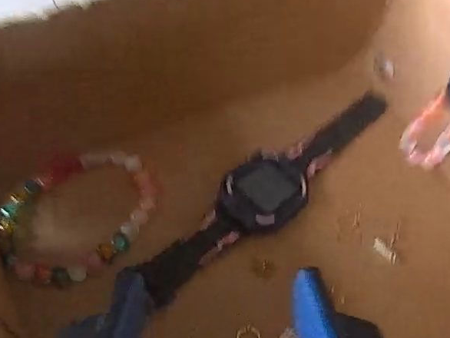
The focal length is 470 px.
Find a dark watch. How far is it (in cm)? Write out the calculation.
Location: (261, 194)
Endpoints: (243, 163), (284, 225)
Size in pixels = √((284 − 243)² + (225 − 163)²) = 74 px
True size ≈ 4.3 cm
Depth = focal length × true size ÷ size in pixels = 470 × 4.3 ÷ 74 = 27.3 cm
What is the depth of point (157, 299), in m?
0.232
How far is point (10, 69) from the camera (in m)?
0.195
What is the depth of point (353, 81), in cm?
35.2
